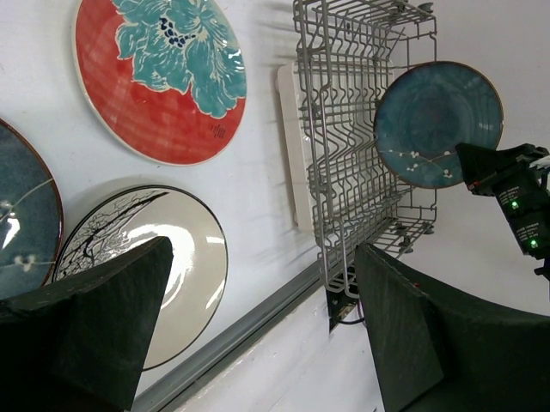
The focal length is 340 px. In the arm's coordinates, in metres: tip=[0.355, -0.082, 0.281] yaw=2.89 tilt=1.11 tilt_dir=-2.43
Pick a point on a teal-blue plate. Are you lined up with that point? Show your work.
Teal-blue plate: pixel (31, 212)
Where the gripper would land, going straight down: (63, 214)
Offset right in the picture ≈ -0.029 m
Offset up in the picture ≈ 0.004 m
Picture right, in the arm's axes = (cos(yaw), sin(yaw)) = (cos(2.89), sin(2.89)) = (-0.969, 0.249)
Picture up, in the arm's axes = (-sin(yaw), cos(yaw)) = (-0.249, -0.969)
Move = offset right × picture right + offset up × picture up = -0.029 × (-0.969, 0.249) + 0.004 × (-0.249, -0.969) = (0.027, -0.011) m
New position = tip + move = (0.355, -0.082) + (0.027, -0.011) = (0.382, -0.093) m
Length of the move = √(0.027² + (-0.011)²) = 0.029 m
Lined up (within 0.02 m)? 0.029 ≥ 0.02, so no
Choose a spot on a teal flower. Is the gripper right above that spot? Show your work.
Teal flower: pixel (180, 42)
Where the gripper would land, going straight down: (63, 214)
Offset right in the picture ≈ 0.124 m
Offset up in the picture ≈ 0.200 m
Picture right, in the arm's axes = (cos(yaw), sin(yaw)) = (cos(2.89), sin(2.89)) = (-0.969, 0.249)
Picture up, in the arm's axes = (-sin(yaw), cos(yaw)) = (-0.249, -0.969)
Move = offset right × picture right + offset up × picture up = 0.124 × (-0.969, 0.249) + 0.200 × (-0.249, -0.969) = (-0.170, -0.163) m
New position = tip + move = (0.355, -0.082) + (-0.170, -0.163) = (0.185, -0.245) m
Length of the move = √((-0.170)² + (-0.163)²) = 0.236 m
Lined up (within 0.02 m)? 0.236 ≥ 0.02, so no
